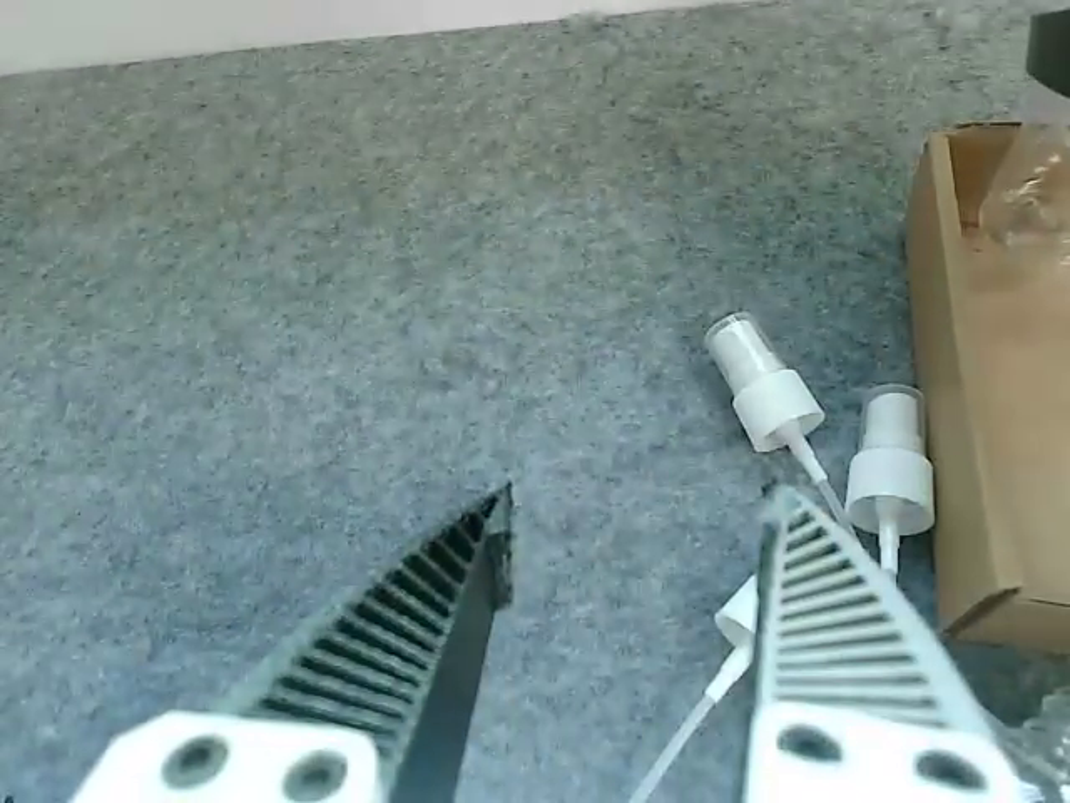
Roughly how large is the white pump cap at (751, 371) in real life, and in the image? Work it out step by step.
Physical span ≈ 4.5 cm
Edges: (720, 322), (796, 442)
Span in the image = √((796 − 720)² + (442 − 322)²) = 142 px
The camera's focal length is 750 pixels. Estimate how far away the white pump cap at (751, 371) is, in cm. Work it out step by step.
Depth = focal length × physical span ÷ span in the image = 750 × 4.5 ÷ 142 = 23.8 cm
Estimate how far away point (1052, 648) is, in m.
0.19
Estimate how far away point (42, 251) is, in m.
0.33
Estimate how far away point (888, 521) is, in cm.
21.0
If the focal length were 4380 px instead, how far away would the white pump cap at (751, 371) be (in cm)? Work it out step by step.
Depth = focal length × physical span ÷ span in the image = 4380 × 4.5 ÷ 142 = 138.8 cm
